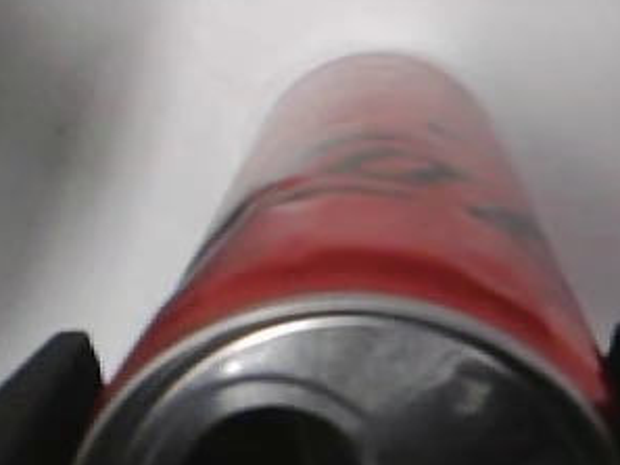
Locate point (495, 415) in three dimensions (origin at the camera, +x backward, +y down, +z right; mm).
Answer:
(-90, 16, 16)

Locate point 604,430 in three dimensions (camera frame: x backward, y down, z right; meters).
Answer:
(-0.091, 0.018, 0.026)

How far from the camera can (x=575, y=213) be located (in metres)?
0.229

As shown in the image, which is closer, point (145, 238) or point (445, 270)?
point (445, 270)

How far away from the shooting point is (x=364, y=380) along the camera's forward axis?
90mm

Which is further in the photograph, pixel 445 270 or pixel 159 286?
pixel 159 286

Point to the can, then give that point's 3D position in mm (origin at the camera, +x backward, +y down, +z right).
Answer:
(362, 201), at (-111, -3, 6)

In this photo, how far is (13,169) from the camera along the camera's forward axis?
0.775 feet

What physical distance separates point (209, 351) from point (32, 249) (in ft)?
0.528

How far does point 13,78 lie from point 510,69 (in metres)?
0.109

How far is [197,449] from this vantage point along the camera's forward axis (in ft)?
0.303

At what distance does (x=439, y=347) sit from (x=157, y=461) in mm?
27

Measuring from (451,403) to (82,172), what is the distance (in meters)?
0.161

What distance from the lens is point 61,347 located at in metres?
0.115

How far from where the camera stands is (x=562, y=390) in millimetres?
89

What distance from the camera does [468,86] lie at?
22.2 centimetres

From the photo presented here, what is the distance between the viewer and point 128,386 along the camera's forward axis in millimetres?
93

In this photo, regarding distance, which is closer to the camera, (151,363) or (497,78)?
(151,363)
